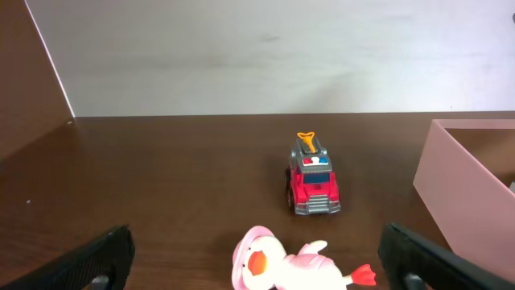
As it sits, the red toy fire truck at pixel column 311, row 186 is 7.4 cm tall.
